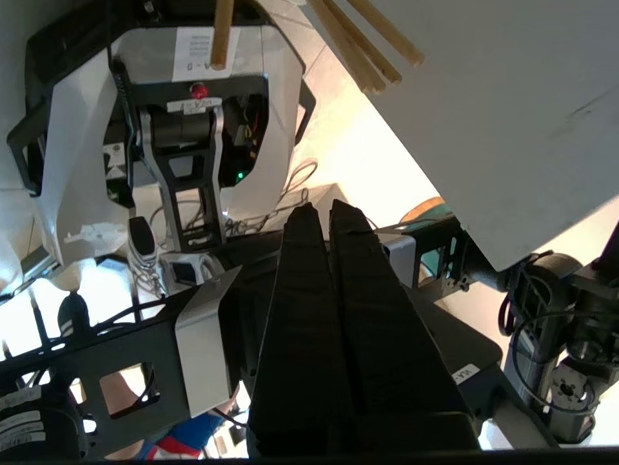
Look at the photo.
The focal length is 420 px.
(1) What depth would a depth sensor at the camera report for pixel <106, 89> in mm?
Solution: 612 millimeters
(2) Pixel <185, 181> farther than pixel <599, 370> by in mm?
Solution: 248 millimeters
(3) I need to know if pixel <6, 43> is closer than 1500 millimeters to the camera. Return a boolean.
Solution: true
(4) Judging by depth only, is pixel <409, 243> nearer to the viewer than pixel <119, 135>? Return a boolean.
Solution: true
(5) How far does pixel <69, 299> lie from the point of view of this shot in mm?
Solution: 1384 millimeters
